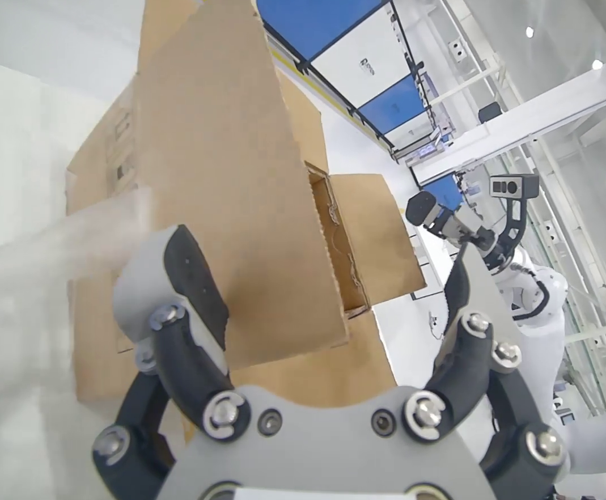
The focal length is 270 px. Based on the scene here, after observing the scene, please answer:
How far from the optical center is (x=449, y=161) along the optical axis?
206.80 inches

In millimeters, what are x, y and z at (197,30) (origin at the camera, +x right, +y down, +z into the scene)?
(-67, -137, 161)

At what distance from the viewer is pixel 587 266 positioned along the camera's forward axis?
4.905 m

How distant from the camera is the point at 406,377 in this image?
7.591ft

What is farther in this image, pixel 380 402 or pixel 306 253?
pixel 306 253

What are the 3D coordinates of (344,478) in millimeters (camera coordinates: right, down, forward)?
(8, 45, 54)

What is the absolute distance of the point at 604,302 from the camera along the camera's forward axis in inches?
188.84

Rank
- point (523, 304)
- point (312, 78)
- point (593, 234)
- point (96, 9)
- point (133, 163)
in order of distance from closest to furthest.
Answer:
point (133, 163), point (523, 304), point (96, 9), point (312, 78), point (593, 234)

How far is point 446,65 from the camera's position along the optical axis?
4891 mm

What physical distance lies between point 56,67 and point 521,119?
240.49 inches

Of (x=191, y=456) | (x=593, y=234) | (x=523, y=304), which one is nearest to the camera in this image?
(x=191, y=456)

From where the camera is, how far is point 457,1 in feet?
15.369

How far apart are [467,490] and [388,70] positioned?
13.172 feet

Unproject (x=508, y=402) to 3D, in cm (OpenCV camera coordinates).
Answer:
(5.6, 4.2, 7.0)

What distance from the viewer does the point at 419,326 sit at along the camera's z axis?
301.7 centimetres

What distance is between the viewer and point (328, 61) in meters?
2.816

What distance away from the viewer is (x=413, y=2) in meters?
4.487

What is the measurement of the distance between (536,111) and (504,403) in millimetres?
6181

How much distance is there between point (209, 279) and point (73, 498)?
0.880 ft

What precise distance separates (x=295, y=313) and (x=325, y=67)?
348.4 cm

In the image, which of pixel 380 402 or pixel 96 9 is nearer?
pixel 380 402

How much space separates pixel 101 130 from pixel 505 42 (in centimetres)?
728.6

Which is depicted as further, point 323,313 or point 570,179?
point 570,179
